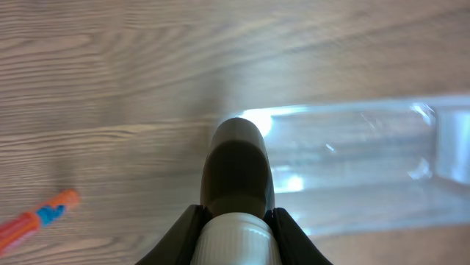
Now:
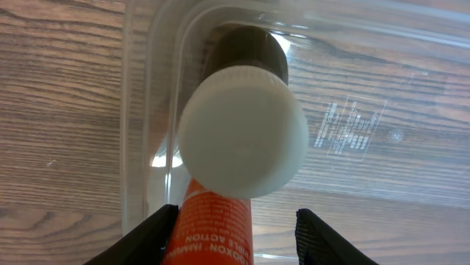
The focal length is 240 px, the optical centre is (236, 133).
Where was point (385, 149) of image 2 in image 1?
[318, 160]
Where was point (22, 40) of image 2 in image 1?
[133, 143]
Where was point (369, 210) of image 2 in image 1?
[324, 199]
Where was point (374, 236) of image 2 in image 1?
[335, 216]
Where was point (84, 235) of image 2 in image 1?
hidden
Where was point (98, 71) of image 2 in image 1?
[166, 150]
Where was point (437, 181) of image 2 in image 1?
[355, 173]
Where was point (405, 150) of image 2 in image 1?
[329, 159]
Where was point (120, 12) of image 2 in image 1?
[175, 122]
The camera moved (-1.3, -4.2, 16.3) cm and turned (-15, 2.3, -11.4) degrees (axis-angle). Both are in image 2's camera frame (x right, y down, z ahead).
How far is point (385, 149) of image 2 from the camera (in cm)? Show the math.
In image 1: (318, 160)
Lens distortion: small
Corrected for the turn = (318, 160) rotated by (15, -2.3, 11.4) degrees = (307, 112)
Shift in x = 307 - 385 = -78 px
Pixels from centre = 307 - 236 = 71 px
Depth = (focal length × move right - pixels from centre × move ahead) / shift = (240 × (-1.3) - 71 × 16.3) / (-78) = (-312 - 1157.3) / (-78) = -1469.3 / (-78) = 18.8 cm
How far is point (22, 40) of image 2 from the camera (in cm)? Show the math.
In image 1: (133, 143)
Lens distortion: small
Corrected for the turn = (133, 143) rotated by (15, -2.3, 11.4) degrees = (124, 56)
Shift in x = 124 - 22 = 102 px
Pixels from centre = 124 - 236 = -112 px
Depth = (focal length × move right - pixels from centre × move ahead) / shift = (240 × (-1.3) - (-112) × 16.3) / 102 = (-312 - (-1825.6)) / 102 = 1513.6 / 102 = 14.8 cm
